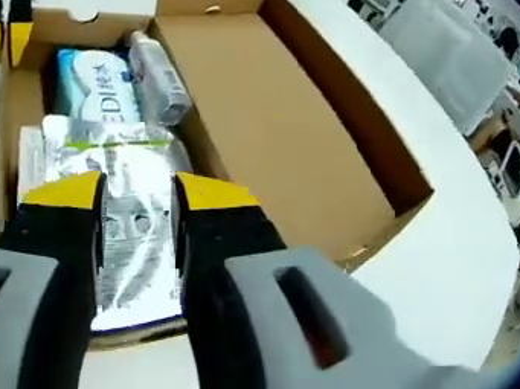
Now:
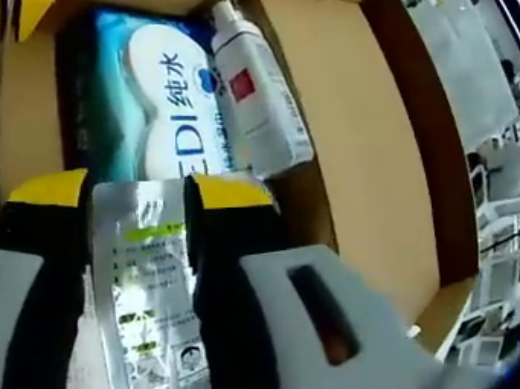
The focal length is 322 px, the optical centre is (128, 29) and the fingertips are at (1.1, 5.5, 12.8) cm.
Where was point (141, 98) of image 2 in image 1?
[82, 86]
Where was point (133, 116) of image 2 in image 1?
[77, 95]
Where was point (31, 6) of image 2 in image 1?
[16, 44]
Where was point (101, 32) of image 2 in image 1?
[60, 59]
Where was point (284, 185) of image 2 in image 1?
[183, 131]
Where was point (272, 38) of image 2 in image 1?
[166, 46]
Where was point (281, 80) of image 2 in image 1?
[167, 65]
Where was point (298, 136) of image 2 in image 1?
[172, 91]
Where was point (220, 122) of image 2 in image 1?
[135, 97]
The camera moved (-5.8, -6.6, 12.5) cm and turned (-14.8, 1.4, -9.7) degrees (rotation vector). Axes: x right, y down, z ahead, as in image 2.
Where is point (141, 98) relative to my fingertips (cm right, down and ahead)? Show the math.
Match in image 1: (82, 86)
Lens distortion: small
With the camera's turn undone = (82, 86) rotated by (14.8, -1.4, 9.7) degrees = (72, -7)
Parallax in y = -7 - 98 = -105 px
Pixels from centre = -7 - 29 = -36 px
Depth = (focal length * move down - pixels from centre * move ahead) / parallax = (322 * (-6.6) - (-36) * 12.5) / (-105) = (-2125.2 - (-450)) / (-105) = -1675.2 / (-105) = 16.0 cm
Right of the camera = (x - centre x) * depth / focal length = (141 - 128) * 16.0 / 322 = 0.6 cm
Down from the camera = (y - centre y) * depth / focal length = (98 - 29) * 16.0 / 322 = 3.4 cm
Offset = (right, down, depth) - fingertips = (0.6, 3.4, 16.0) - (1.1, 5.5, 12.8) = (-0.5, -2.1, 3.2) cm
Would the fingertips close on that exact spot? no
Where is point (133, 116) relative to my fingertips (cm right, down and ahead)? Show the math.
Match in image 1: (77, 95)
Lens distortion: small
With the camera's turn undone = (77, 95) rotated by (14.8, -1.4, 9.7) degrees = (66, 1)
Parallax in y = 1 - 116 = -115 px
Pixels from centre = 1 - 29 = -28 px
Depth = (focal length * move down - pixels from centre * move ahead) / parallax = (322 * (-6.6) - (-28) * 12.5) / (-115) = (-2125.2 - (-350)) / (-115) = -1775.2 / (-115) = 15.4 cm
Right of the camera = (x - centre x) * depth / focal length = (133 - 128) * 15.4 / 322 = 0.2 cm
Down from the camera = (y - centre y) * depth / focal length = (116 - 29) * 15.4 / 322 = 4.2 cm
Offset = (right, down, depth) - fingertips = (0.2, 4.2, 15.4) - (1.1, 5.5, 12.8) = (-0.9, -1.3, 2.6) cm
Would the fingertips close on that exact spot? no
